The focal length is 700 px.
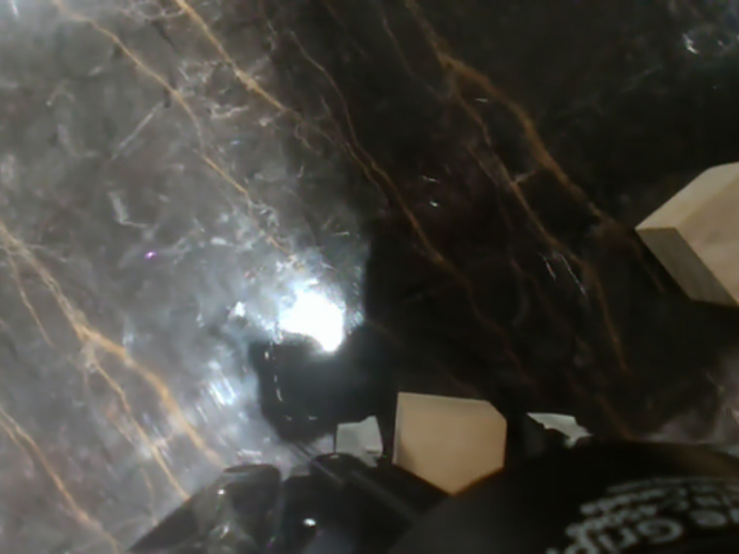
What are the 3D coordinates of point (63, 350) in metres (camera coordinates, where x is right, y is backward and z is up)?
(-0.101, -0.226, -0.024)

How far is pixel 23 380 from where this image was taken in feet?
0.742

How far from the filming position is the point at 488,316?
0.754 feet

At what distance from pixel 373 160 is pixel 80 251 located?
100 millimetres

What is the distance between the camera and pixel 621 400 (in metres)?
0.233

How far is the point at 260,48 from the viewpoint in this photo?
0.731 ft

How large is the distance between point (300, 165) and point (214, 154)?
0.093 feet

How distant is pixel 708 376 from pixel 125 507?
0.197 meters

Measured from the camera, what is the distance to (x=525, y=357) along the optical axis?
23.1 centimetres

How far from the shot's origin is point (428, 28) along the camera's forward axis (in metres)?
0.224

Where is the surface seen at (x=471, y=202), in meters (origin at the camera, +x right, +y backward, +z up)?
(0.033, -0.228, 0.024)

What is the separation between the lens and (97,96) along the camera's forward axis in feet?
0.728

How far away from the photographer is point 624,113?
0.746ft

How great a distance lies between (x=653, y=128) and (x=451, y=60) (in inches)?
2.66

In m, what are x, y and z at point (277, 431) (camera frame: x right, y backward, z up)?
(-0.030, -0.230, -0.051)

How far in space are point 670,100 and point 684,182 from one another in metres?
0.026

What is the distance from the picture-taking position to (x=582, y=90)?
22.7cm

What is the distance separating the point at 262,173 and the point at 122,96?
0.051m
